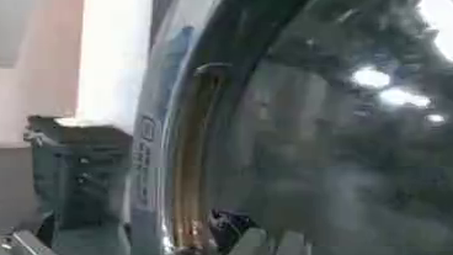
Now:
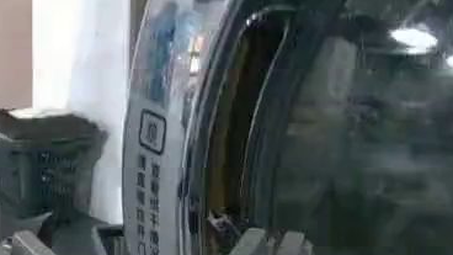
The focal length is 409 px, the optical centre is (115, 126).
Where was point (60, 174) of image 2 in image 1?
[96, 178]
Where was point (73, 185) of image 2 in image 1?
[106, 189]
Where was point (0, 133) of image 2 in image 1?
[46, 137]
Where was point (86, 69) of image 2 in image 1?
[127, 85]
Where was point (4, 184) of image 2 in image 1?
[45, 183]
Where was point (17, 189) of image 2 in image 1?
[57, 188]
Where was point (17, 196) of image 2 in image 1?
[56, 195]
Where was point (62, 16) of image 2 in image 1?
[109, 36]
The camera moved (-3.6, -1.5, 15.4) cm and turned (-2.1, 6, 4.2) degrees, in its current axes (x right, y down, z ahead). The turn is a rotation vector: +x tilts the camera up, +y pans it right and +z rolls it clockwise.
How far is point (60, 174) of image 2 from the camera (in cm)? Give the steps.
Same point in image 1: (96, 178)
Lens distortion: small
Corrected for the turn = (96, 178) rotated by (2.1, -6, -4.2) degrees = (56, 166)
Shift in y = 166 − 174 = -8 px, too small to triangulate
Depth ≈ 151.8 cm
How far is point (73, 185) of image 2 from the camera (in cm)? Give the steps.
Same point in image 1: (106, 189)
Lens distortion: small
Corrected for the turn = (106, 189) rotated by (2.1, -6, -4.2) degrees = (67, 176)
Shift in y = 176 − 185 = -9 px, too small to triangulate
Depth ≈ 158.3 cm
